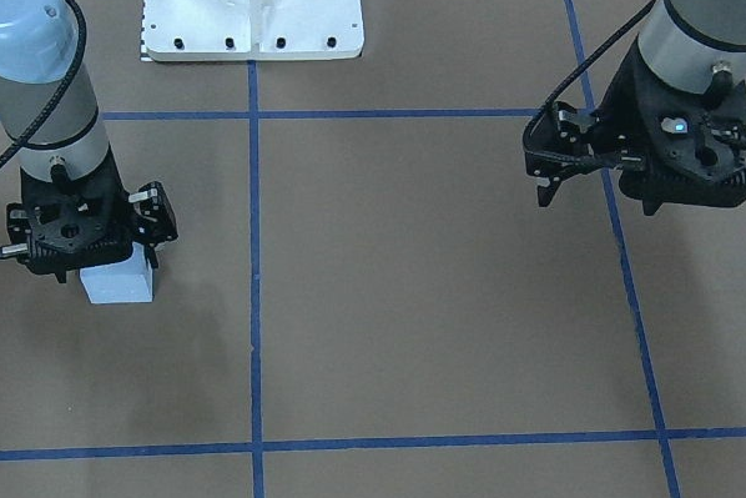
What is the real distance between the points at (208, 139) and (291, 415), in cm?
34.2
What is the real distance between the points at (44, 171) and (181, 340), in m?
0.25
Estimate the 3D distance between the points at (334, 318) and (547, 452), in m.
0.25
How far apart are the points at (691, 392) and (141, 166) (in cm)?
63.5
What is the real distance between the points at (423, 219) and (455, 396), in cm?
20.8
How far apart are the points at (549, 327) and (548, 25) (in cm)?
41.5
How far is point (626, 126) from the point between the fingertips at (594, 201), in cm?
13.1
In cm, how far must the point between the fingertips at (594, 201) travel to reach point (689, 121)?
17.4
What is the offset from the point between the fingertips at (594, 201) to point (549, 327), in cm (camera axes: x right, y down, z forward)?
0.7, 10.5, 16.9
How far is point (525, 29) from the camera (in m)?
1.07
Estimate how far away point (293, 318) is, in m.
0.89
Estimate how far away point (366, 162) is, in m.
0.98
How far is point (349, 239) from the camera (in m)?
0.93
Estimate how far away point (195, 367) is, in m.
0.86
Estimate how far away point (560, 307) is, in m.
0.92
